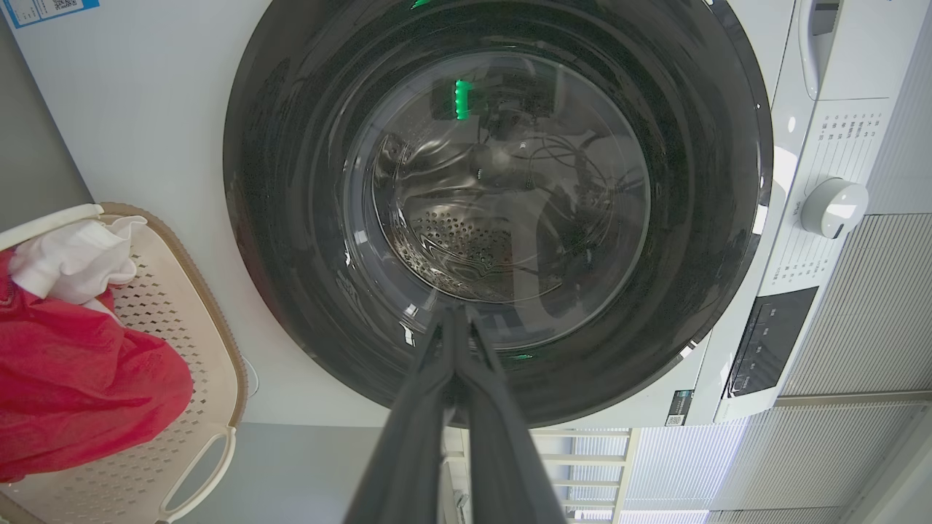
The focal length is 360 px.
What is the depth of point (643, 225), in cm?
32.0
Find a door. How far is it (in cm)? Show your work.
Pixel: (290, 218)
Opposite edges: (229, 213), (756, 213)
Apparent size = 756 - 229 = 527 px
Real size ≈ 44.2 cm
Distance from the camera = focal length × real size / apparent size = 360 × 44.2 / 527 = 30.2 cm
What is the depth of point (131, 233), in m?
0.328
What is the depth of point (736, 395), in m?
0.410
